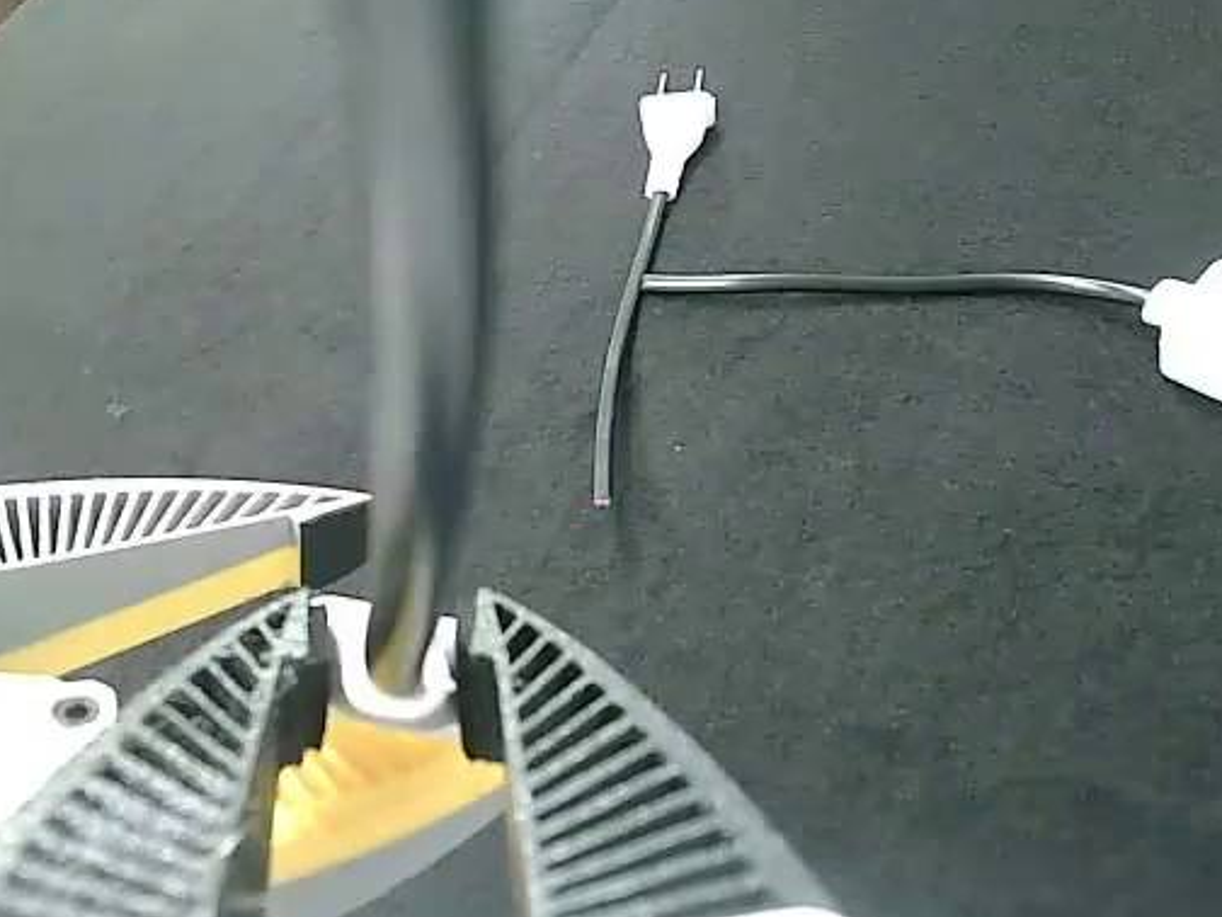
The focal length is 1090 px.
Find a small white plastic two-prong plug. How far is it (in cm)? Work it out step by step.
Location: (677, 117)
Edge pixels: (643, 136), (706, 131)
Size in pixels = sqrt((706 - 643)^2 + (136 - 131)^2) = 63 px
Physical size ≈ 1.9 cm
Distance = focal length * physical size / size in pixels = 1090 * 1.9 / 63 = 32.9 cm
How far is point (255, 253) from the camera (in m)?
0.39
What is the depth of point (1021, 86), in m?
0.30
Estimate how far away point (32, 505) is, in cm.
17.1
